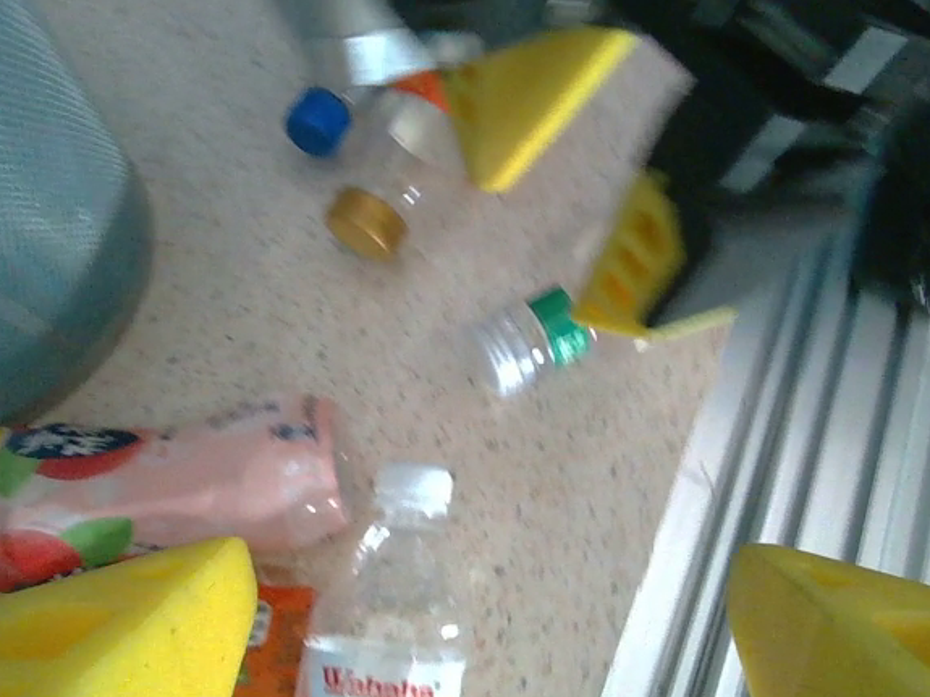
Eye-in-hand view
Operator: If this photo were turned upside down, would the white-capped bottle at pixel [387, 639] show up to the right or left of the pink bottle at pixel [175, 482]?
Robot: left
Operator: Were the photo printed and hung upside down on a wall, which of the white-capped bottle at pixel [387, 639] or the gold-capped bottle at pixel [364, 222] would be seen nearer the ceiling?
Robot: the white-capped bottle
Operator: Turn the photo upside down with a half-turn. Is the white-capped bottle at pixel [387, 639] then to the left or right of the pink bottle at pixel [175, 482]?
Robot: left
